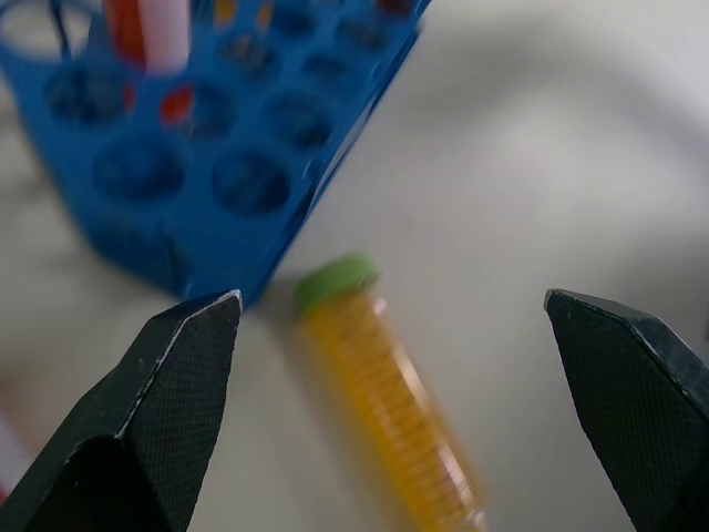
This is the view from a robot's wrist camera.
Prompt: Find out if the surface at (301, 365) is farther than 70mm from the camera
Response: yep

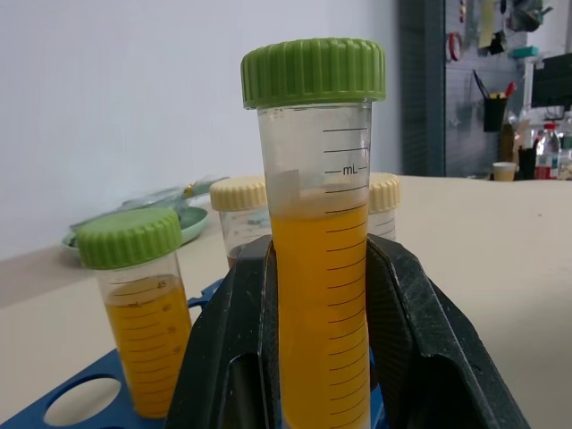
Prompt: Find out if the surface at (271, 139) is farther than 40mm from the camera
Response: yep

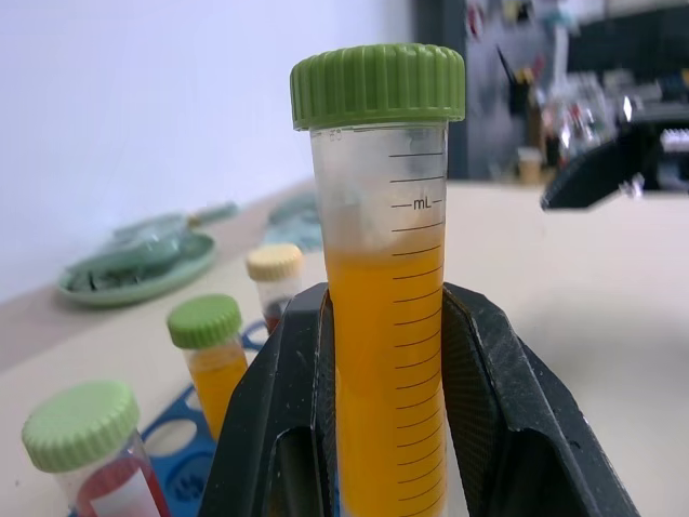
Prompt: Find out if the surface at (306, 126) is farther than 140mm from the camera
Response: nope

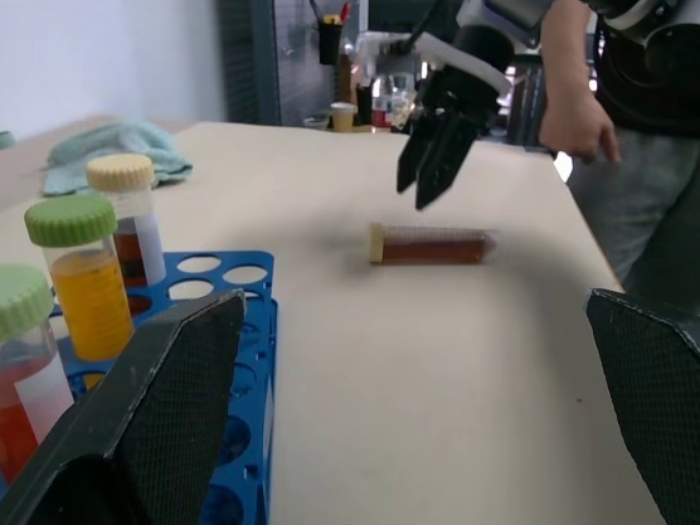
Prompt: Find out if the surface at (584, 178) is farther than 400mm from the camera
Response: yep

